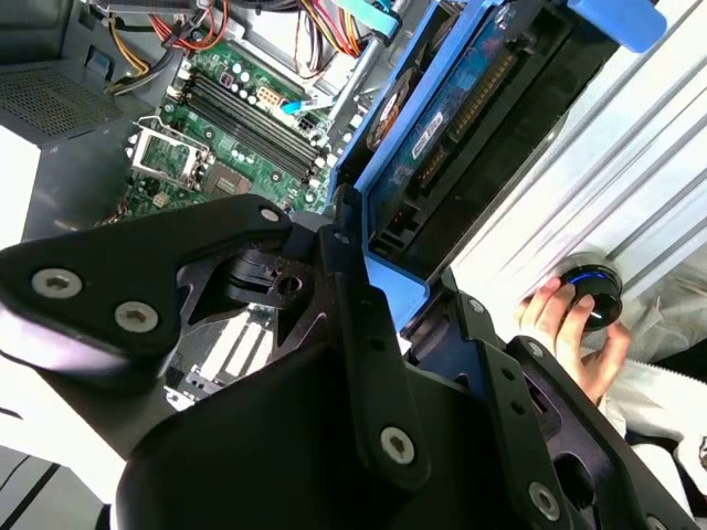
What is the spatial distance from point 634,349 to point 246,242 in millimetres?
801

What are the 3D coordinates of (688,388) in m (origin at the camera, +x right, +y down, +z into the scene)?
(0.454, 0.169, 0.583)

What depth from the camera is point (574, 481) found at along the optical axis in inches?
3.76

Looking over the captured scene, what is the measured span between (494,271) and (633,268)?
13.9 centimetres

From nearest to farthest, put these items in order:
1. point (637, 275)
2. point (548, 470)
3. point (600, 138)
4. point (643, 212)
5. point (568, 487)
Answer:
point (548, 470), point (568, 487), point (600, 138), point (643, 212), point (637, 275)

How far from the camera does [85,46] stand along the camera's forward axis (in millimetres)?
407

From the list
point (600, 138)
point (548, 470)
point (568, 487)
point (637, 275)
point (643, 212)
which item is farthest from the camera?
point (637, 275)

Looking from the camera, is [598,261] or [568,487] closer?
[568,487]

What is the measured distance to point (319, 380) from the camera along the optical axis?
77 millimetres

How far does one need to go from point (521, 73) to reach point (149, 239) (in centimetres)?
10.0

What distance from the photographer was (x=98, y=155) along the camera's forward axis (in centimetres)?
37.5

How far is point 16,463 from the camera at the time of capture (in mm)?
1217

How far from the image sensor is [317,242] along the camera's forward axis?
0.113m

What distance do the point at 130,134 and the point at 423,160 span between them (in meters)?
0.370

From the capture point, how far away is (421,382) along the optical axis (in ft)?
0.290

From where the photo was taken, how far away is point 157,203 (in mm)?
456

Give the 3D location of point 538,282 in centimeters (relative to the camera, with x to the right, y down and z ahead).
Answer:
(20.2, 2.1, 47.1)

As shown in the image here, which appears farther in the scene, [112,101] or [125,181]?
[125,181]

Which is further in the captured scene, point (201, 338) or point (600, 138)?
point (201, 338)

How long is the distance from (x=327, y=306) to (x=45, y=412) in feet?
0.165

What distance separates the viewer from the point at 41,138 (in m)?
0.304

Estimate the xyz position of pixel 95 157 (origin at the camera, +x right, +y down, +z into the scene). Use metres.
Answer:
(-0.220, -0.090, 0.372)
